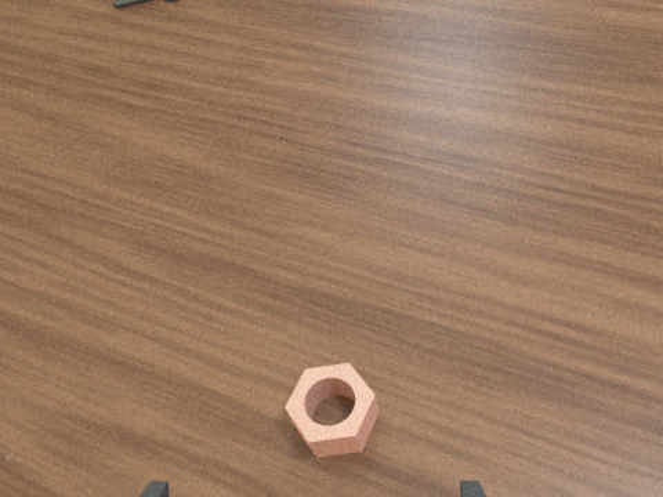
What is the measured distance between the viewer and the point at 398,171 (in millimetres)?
300

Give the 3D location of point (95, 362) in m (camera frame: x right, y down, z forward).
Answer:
(-0.089, 0.043, 0.267)

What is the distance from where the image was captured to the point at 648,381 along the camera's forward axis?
0.740ft

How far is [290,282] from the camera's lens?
27.4 cm

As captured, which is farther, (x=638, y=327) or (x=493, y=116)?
(x=493, y=116)

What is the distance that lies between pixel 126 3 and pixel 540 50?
0.790ft

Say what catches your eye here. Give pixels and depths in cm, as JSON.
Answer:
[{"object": "nut", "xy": [322, 390], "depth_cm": 23.6}]

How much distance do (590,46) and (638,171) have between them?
0.268ft

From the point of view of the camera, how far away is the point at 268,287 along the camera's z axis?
0.899ft

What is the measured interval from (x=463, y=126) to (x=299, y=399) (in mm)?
149

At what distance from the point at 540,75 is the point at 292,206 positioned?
0.432ft

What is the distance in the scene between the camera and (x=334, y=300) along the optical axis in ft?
0.870

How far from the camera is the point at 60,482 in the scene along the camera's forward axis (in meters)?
0.239

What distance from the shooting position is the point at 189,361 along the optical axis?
26.0cm

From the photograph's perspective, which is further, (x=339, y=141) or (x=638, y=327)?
(x=339, y=141)

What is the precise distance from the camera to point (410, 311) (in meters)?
0.257

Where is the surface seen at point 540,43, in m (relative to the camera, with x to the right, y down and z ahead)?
(0.101, -0.099, 0.335)
